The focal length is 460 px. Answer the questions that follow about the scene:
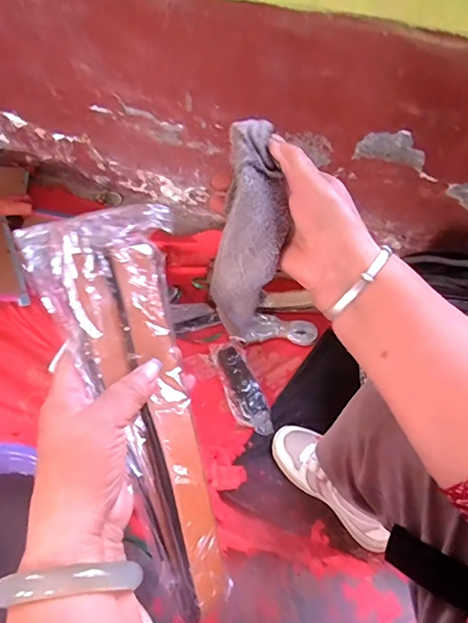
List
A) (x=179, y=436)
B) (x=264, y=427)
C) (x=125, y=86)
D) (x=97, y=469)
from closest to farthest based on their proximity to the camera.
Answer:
(x=97, y=469)
(x=179, y=436)
(x=264, y=427)
(x=125, y=86)

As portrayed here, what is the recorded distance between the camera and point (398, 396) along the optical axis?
0.323 meters

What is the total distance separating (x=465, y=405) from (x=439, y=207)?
0.785 m

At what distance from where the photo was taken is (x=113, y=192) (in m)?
1.208

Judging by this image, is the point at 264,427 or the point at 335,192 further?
the point at 264,427

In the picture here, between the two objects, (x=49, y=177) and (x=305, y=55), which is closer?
(x=305, y=55)

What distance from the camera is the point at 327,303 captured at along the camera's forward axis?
1.107 feet

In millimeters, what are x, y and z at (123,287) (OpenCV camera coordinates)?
(-75, -17, 314)

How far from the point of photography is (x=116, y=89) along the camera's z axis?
0.977 meters

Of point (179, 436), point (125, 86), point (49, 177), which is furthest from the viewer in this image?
point (49, 177)

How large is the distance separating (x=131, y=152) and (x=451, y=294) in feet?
2.559

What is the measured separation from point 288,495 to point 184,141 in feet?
2.523

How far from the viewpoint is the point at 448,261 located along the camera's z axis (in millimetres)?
891

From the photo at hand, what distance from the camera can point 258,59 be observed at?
2.741 ft

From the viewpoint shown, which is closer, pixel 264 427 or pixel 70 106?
pixel 264 427

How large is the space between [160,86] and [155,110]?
2.38 inches

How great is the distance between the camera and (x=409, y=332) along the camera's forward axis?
0.313m

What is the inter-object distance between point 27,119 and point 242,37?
0.608 meters

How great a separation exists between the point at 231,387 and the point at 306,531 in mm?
278

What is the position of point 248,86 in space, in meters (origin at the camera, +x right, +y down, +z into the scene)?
(0.027, -0.431, 0.882)

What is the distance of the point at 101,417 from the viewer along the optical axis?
262 mm

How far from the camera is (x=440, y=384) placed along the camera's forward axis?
1.011 ft

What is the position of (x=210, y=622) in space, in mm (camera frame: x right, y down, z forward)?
(-36, 466, 689)
